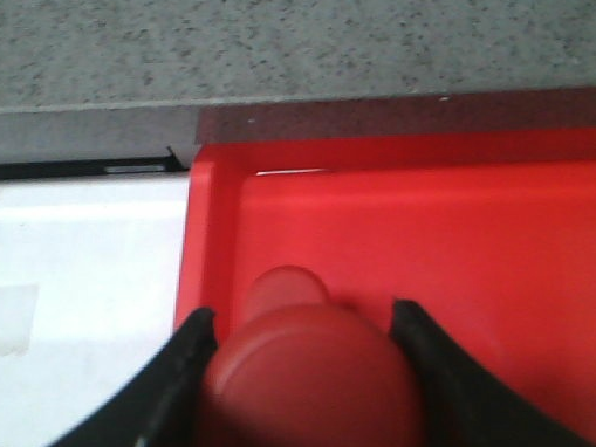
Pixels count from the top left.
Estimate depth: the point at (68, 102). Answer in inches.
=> 11.2
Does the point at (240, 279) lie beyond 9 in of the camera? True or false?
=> true
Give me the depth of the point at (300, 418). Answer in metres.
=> 0.084
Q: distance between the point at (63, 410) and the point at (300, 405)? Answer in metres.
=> 0.273
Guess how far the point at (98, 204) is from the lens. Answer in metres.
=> 0.364
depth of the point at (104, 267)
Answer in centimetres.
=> 34.6
